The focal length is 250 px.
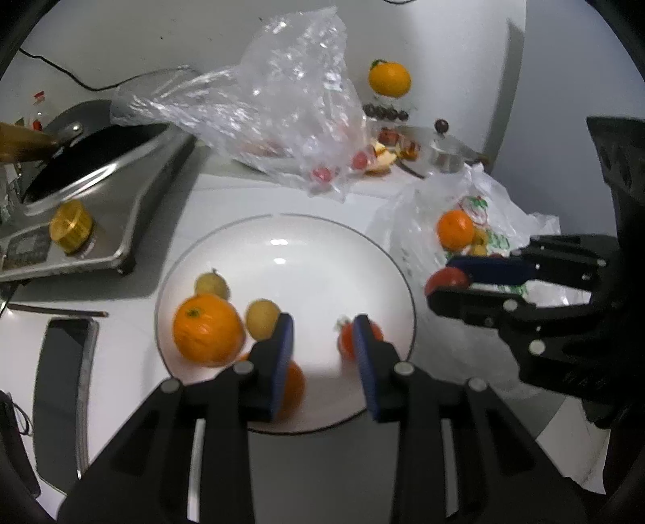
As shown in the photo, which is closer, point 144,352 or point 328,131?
point 144,352

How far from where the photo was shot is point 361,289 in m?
0.194

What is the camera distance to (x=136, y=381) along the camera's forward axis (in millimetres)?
124

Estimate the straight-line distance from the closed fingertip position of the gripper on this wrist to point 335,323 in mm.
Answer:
46

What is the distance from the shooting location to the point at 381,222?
0.256m

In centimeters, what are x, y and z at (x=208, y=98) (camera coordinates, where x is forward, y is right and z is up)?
(29.8, -17.6, 25.4)

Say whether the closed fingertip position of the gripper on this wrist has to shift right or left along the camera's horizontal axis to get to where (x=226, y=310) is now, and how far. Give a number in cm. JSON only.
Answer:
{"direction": "left", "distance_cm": 5.5}

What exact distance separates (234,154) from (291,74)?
135 millimetres

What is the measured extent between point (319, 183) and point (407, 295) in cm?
20.4

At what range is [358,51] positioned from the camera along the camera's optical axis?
0.440 metres

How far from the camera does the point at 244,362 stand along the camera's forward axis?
80 millimetres

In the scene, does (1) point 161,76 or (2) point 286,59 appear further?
(1) point 161,76

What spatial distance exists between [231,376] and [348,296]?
13.0 cm

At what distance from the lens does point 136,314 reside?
0.163 meters

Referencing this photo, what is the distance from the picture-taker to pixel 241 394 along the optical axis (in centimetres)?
6.8

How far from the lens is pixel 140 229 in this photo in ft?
0.695

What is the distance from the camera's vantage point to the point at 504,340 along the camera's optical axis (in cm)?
8.4

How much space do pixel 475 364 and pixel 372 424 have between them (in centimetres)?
9.6

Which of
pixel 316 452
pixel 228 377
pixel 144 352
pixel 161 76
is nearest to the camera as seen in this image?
pixel 228 377

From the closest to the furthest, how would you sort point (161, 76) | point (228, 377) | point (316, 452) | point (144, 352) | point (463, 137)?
point (228, 377) → point (316, 452) → point (144, 352) → point (161, 76) → point (463, 137)

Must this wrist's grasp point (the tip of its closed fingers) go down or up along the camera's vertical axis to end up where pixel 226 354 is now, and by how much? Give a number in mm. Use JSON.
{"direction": "down", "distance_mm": 19}

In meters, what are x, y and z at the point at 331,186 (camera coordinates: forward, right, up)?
(0.313, 0.014, 0.097)

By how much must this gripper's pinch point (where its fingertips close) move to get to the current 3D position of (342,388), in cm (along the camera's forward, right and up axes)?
(0.5, 1.4, -4.3)

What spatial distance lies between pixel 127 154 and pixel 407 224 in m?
0.324

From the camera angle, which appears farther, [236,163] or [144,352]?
[236,163]

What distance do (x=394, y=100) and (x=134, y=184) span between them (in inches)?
20.96

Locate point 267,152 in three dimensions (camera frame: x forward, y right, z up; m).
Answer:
(0.308, -0.071, 0.146)
